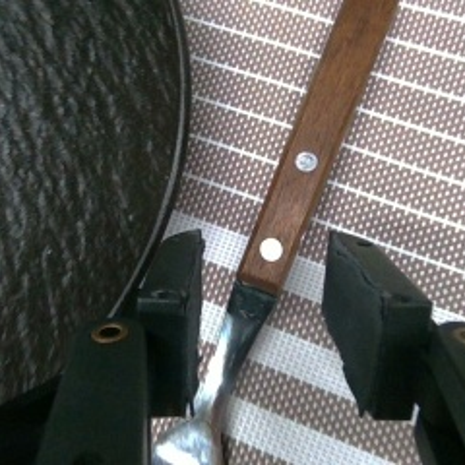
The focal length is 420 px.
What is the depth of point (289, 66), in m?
0.137
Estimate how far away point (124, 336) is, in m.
0.068
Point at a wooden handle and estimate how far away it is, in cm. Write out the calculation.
Position in the image: (309, 146)
Edge pixels: (293, 131), (338, 149)
Apparent size = √((338 - 293)² + (149 - 131)²) = 48 px
Actual size ≈ 1.4 cm
Distance = focal length · actual size / apparent size = 420 · 1.4 / 48 = 12.2 cm
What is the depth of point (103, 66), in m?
0.127
